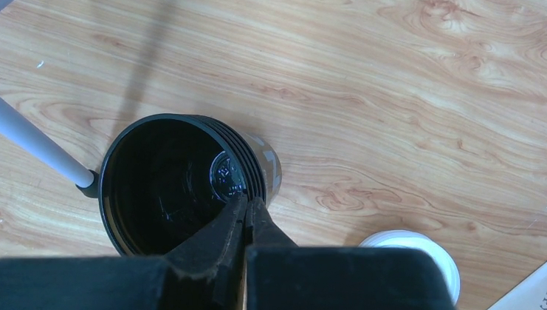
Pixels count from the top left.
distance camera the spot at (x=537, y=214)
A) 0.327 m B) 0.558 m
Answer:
A
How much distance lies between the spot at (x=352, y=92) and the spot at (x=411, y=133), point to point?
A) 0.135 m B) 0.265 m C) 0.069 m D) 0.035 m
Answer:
C
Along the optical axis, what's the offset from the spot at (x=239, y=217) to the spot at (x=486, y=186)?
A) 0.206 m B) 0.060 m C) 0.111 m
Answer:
A
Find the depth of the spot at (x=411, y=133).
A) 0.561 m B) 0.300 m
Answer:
B
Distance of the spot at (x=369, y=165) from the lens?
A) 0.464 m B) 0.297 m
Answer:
B
